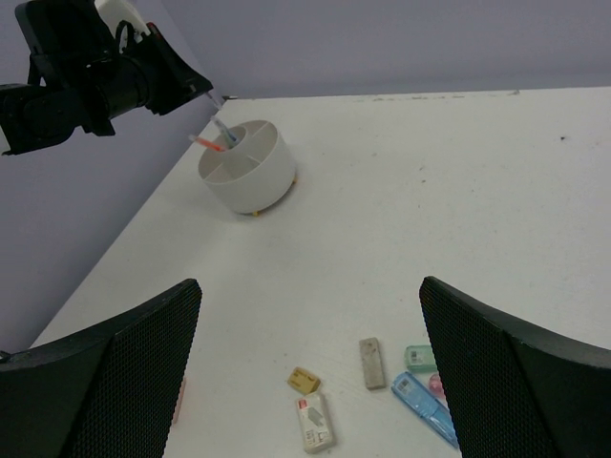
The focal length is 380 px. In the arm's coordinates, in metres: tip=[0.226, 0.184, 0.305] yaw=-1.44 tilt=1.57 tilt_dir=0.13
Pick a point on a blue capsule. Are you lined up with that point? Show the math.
Blue capsule: pixel (425, 405)
Where the gripper would land, going straight down: (426, 432)
Error right in the image: about 0.005 m
Error up in the image: about 0.021 m
Image right, in the arm's axes = (cos(yaw), sin(yaw)) = (cos(-1.44), sin(-1.44)) = (0.130, -0.991)
Image up, in the arm's axes = (-sin(yaw), cos(yaw)) = (0.991, 0.130)
Move = error right * image right + error up * image up = 0.005 * (0.130, -0.991) + 0.021 * (0.991, 0.130) = (0.021, -0.002) m
New position = tip + move = (0.226, 0.184) + (0.021, -0.002) = (0.247, 0.182) m
Distance to move = sqrt(0.021^2 + (-0.002)^2) = 0.021 m
Lined up (within 0.02 m)? 0.021 >= 0.02, so no
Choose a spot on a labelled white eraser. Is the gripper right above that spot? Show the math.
Labelled white eraser: pixel (315, 422)
Where the gripper would land, going straight down: (426, 432)
Error right in the image: about -0.110 m
Error up in the image: about 0.016 m
Image right, in the arm's axes = (cos(yaw), sin(yaw)) = (cos(-1.44), sin(-1.44)) = (0.130, -0.991)
Image up, in the arm's axes = (-sin(yaw), cos(yaw)) = (0.991, 0.130)
Move = error right * image right + error up * image up = -0.110 * (0.130, -0.991) + 0.016 * (0.991, 0.130) = (0.002, 0.111) m
New position = tip + move = (0.226, 0.184) + (0.002, 0.111) = (0.228, 0.295) m
Distance to move = sqrt(0.002^2 + 0.111^2) = 0.111 m
Lined up (within 0.02 m)? 0.111 >= 0.02, so no
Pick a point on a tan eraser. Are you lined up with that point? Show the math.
Tan eraser: pixel (304, 380)
Where the gripper would land, going straight down: (426, 432)
Error right in the image: about -0.124 m
Error up in the image: about 0.063 m
Image right, in the arm's axes = (cos(yaw), sin(yaw)) = (cos(-1.44), sin(-1.44)) = (0.130, -0.991)
Image up, in the arm's axes = (-sin(yaw), cos(yaw)) = (0.991, 0.130)
Move = error right * image right + error up * image up = -0.124 * (0.130, -0.991) + 0.063 * (0.991, 0.130) = (0.046, 0.131) m
New position = tip + move = (0.226, 0.184) + (0.046, 0.131) = (0.272, 0.315) m
Distance to move = sqrt(0.046^2 + 0.131^2) = 0.139 m
Lined up (within 0.02 m)? 0.139 >= 0.02, so no
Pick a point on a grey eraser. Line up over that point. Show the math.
Grey eraser: pixel (370, 363)
Where the gripper would land, going straight down: (426, 432)
Error right in the image: about -0.045 m
Error up in the image: about 0.071 m
Image right, in the arm's axes = (cos(yaw), sin(yaw)) = (cos(-1.44), sin(-1.44)) = (0.130, -0.991)
Image up, in the arm's axes = (-sin(yaw), cos(yaw)) = (0.991, 0.130)
Move = error right * image right + error up * image up = -0.045 * (0.130, -0.991) + 0.071 * (0.991, 0.130) = (0.065, 0.054) m
New position = tip + move = (0.226, 0.184) + (0.065, 0.054) = (0.291, 0.238) m
Distance to move = sqrt(0.065^2 + 0.054^2) = 0.085 m
Lined up already (within 0.02 m)? 0.085 >= 0.02, so no
